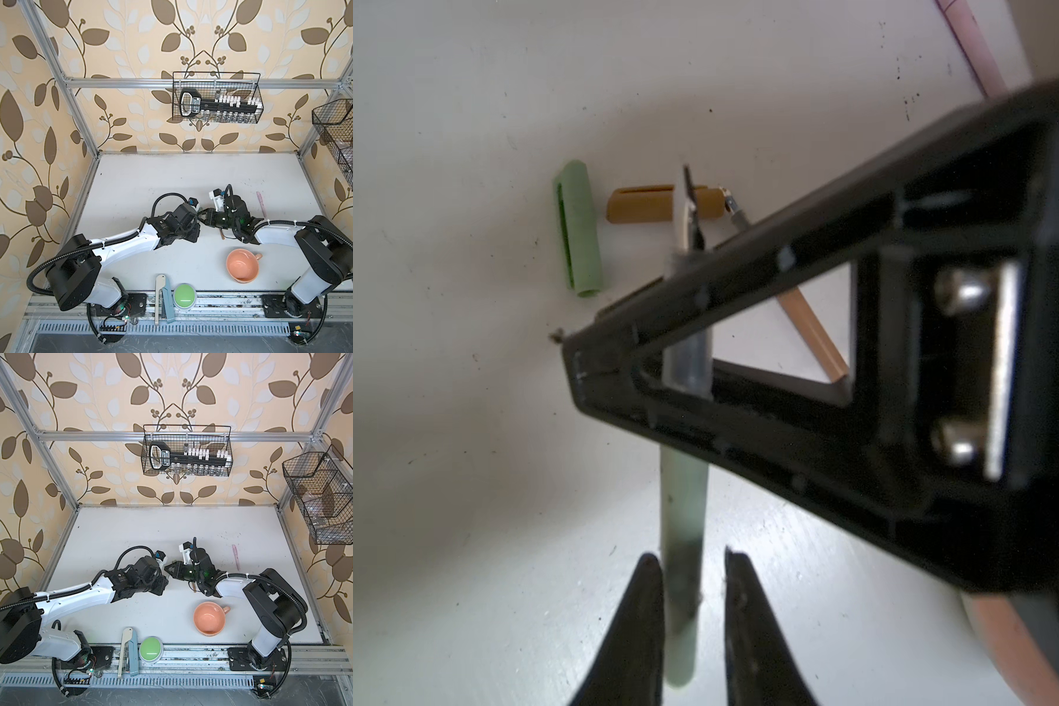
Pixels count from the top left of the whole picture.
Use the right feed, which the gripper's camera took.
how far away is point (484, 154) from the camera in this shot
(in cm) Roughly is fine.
18 cm

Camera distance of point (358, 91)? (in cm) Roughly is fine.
17 cm

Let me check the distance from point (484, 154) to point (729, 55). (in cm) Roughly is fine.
14 cm

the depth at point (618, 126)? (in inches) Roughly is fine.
8 in

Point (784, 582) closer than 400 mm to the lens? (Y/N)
Y

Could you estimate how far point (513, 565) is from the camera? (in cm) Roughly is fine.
16 cm

